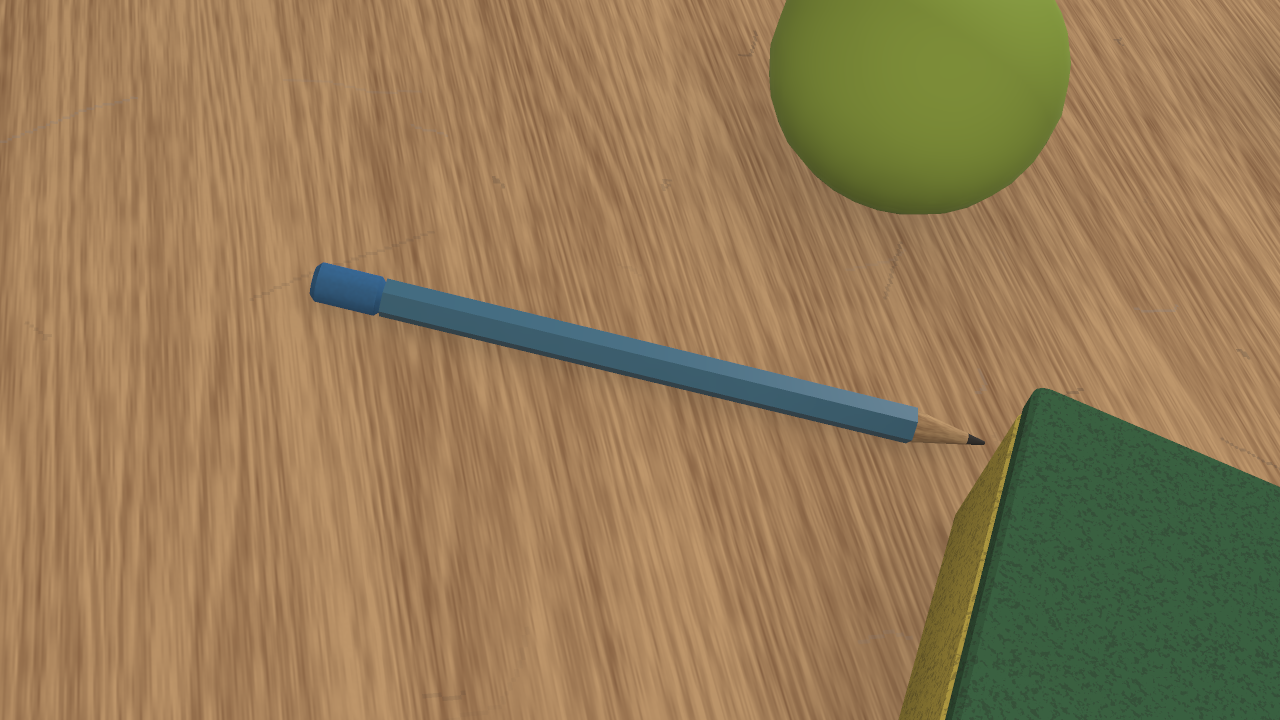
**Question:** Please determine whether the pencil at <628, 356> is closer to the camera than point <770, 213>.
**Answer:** Yes.

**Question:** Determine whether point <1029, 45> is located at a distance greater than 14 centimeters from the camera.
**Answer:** Yes.

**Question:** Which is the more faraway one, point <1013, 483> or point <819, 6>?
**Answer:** point <819, 6>

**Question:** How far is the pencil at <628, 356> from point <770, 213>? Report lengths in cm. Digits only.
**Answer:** 6.6

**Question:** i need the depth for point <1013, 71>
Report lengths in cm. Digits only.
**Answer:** 30.9

